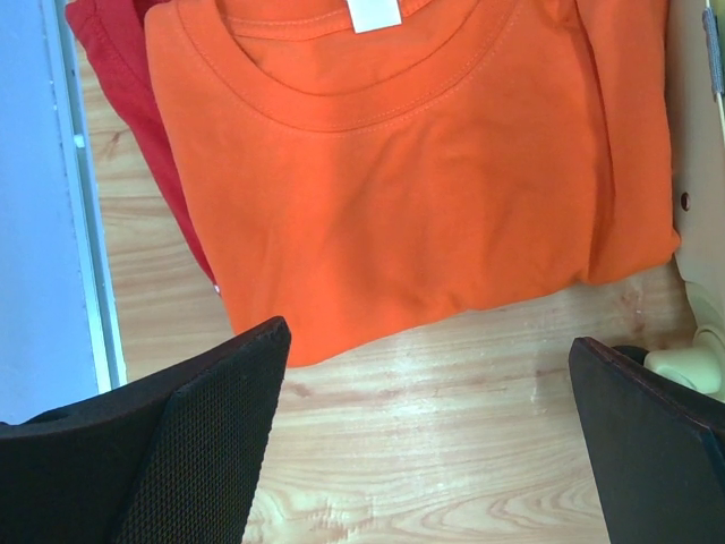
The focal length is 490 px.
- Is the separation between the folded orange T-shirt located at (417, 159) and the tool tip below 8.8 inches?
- yes
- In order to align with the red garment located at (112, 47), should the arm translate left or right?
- Left, I think.
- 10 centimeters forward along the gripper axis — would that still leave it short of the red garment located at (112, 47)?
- yes
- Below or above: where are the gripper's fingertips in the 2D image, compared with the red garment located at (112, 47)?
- In the 2D image, the gripper's fingertips are below the red garment located at (112, 47).
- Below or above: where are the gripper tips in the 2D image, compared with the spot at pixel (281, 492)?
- The gripper tips appear above the spot at pixel (281, 492) in the 2D image.
